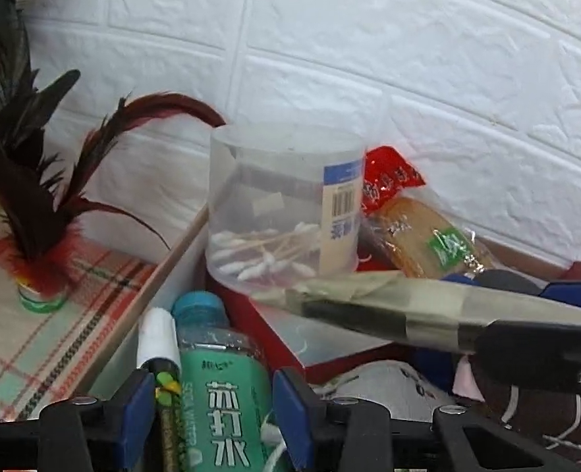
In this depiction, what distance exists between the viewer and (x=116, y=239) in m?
0.419

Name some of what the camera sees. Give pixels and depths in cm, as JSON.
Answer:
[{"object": "container", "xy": [177, 250], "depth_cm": 25.3}]

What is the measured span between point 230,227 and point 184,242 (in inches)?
1.03

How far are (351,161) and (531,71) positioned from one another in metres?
0.147

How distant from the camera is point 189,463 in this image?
0.171 metres

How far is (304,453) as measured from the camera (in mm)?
99

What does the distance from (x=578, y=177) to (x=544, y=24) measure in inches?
4.24

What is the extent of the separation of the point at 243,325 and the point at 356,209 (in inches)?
3.46

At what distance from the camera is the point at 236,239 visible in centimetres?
26.1

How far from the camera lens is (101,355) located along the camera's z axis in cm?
18.5

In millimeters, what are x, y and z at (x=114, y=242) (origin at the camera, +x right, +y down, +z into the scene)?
(-156, 5, 421)

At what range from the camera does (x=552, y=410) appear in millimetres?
168

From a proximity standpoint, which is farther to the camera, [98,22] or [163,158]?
[163,158]

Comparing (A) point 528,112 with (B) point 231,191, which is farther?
(A) point 528,112

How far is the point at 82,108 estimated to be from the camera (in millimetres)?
360

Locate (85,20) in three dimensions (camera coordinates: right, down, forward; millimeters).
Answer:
(-147, -164, 320)

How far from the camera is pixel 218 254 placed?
0.889 feet

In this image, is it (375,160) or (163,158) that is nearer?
(375,160)
